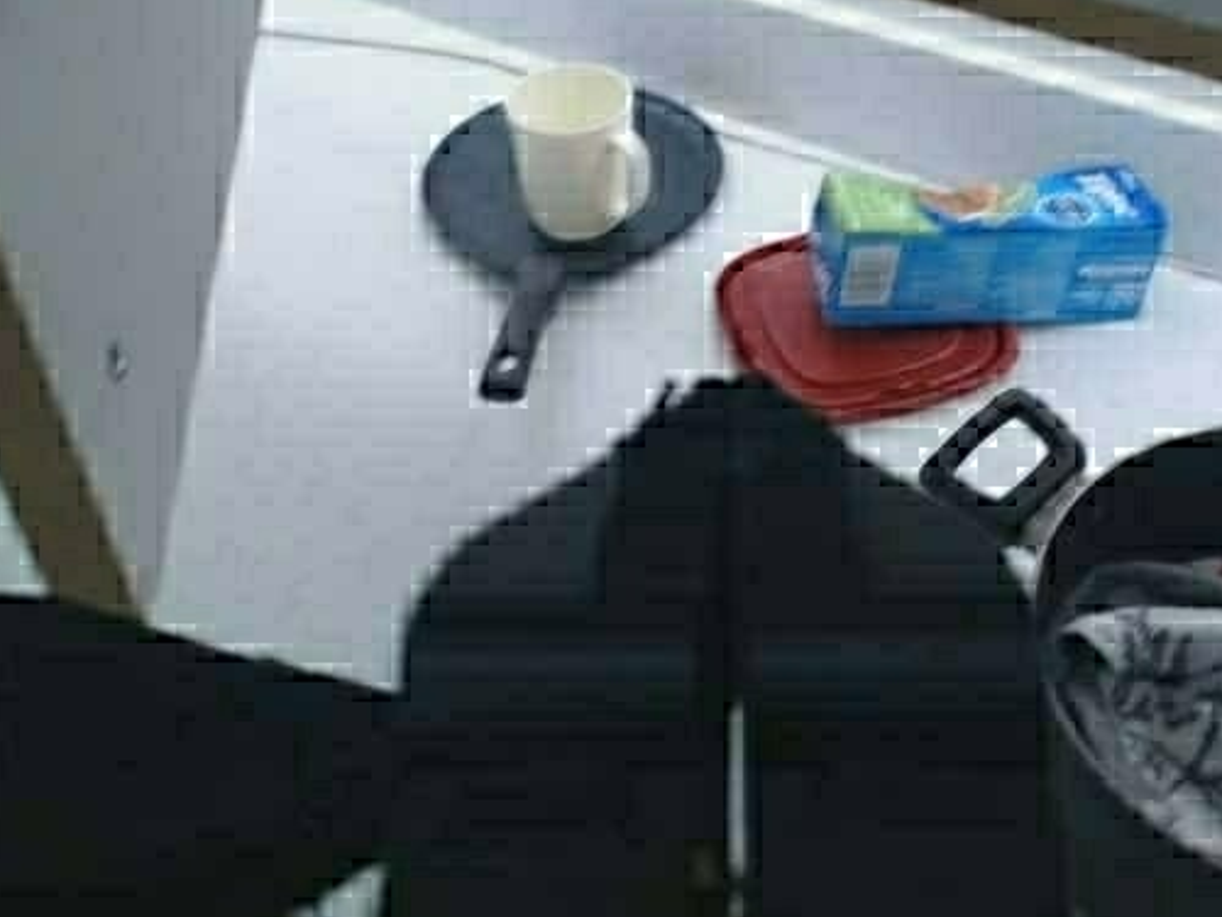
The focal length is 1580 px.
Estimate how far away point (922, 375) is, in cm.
82.5
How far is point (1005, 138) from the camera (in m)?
0.90
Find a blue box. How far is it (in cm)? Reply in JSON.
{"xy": [1057, 248], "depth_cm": 81.9}
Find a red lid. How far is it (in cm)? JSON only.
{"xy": [856, 375], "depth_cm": 82.4}
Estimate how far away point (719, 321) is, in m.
0.87
